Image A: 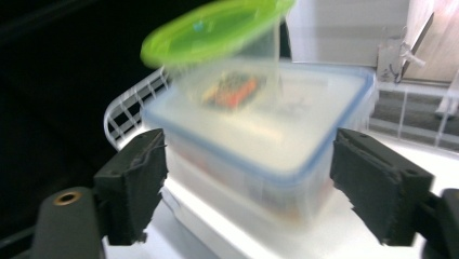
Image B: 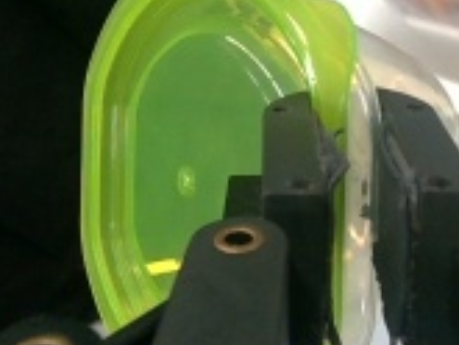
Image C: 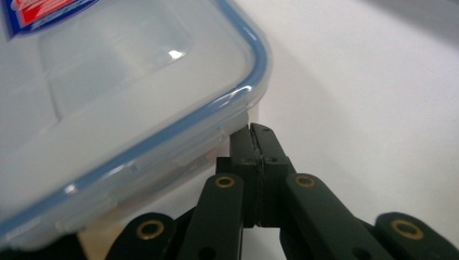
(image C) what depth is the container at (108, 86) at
17.1 centimeters.
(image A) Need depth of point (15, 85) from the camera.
Maybe 93.4 centimeters.
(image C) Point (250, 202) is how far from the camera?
Depth: 7.9 centimeters.
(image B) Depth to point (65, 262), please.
135.9 centimeters or so.
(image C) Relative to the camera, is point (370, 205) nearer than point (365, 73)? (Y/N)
Y
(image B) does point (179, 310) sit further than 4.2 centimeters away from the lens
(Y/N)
Y
